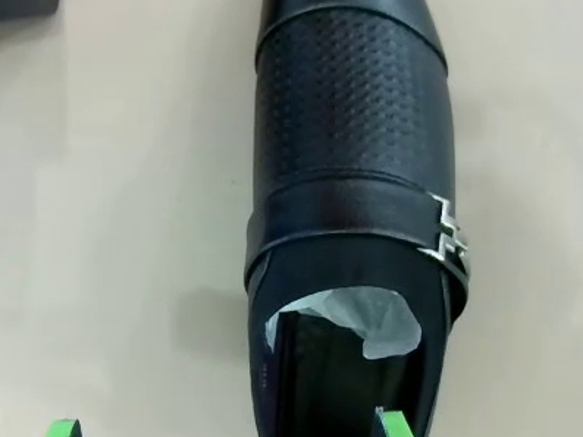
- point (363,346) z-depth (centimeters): 18.5
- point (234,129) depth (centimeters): 25.8
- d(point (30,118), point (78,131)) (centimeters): 3.2
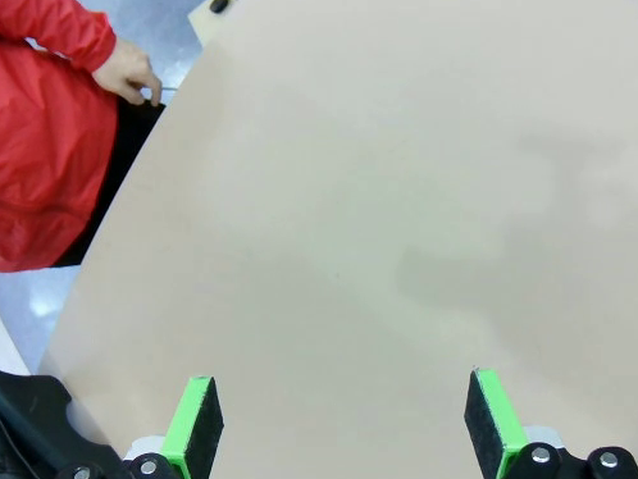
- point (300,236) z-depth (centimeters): 39.8
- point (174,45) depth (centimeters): 162.1
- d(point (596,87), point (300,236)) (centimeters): 27.5
